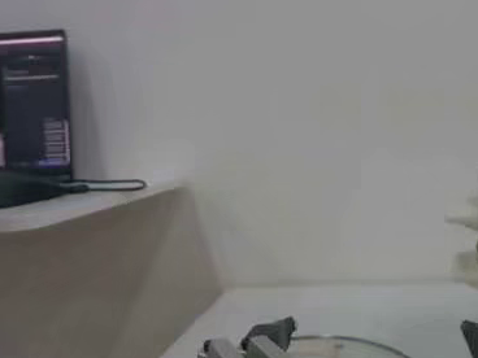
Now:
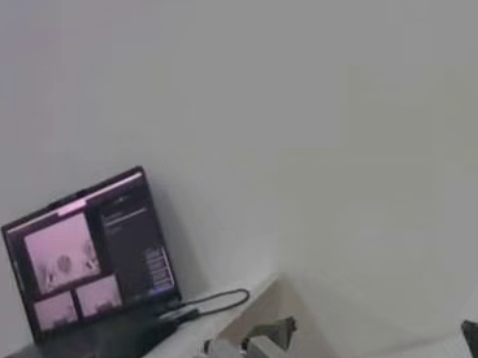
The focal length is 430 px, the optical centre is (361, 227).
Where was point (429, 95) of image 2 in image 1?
[370, 58]
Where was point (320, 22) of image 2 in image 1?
out of view
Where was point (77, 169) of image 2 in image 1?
out of view
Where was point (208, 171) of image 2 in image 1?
[137, 60]
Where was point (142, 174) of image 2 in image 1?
[62, 39]
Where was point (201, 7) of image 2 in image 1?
out of view
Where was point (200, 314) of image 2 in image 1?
[89, 189]
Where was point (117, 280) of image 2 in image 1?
[4, 141]
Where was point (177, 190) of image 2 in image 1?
[98, 68]
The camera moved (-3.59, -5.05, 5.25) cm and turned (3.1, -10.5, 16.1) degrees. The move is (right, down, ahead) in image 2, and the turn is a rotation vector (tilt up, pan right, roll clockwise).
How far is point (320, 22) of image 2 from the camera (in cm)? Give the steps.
Same point in image 1: out of view, so can't triangulate
Depth by eye ~ 70.5 cm
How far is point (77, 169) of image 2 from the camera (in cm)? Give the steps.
Same point in image 1: out of view, so can't triangulate
Depth by eye ~ 84.8 cm
